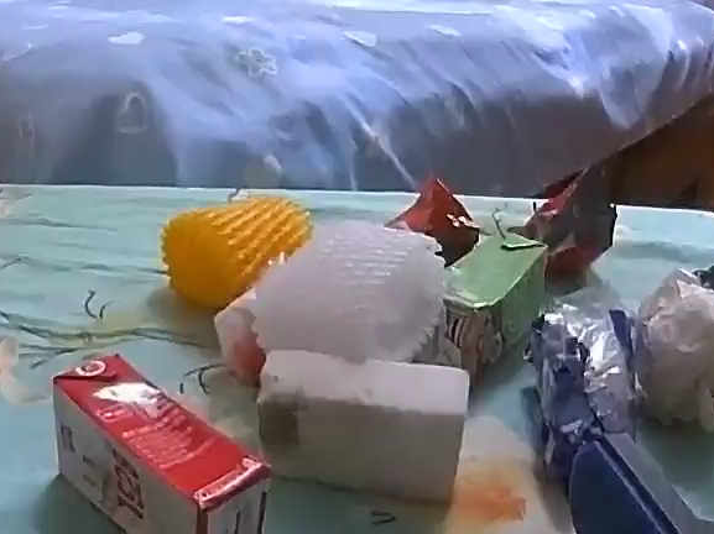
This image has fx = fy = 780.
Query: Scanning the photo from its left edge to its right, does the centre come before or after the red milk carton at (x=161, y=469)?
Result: After.
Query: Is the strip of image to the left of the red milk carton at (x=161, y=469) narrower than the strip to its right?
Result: Yes.
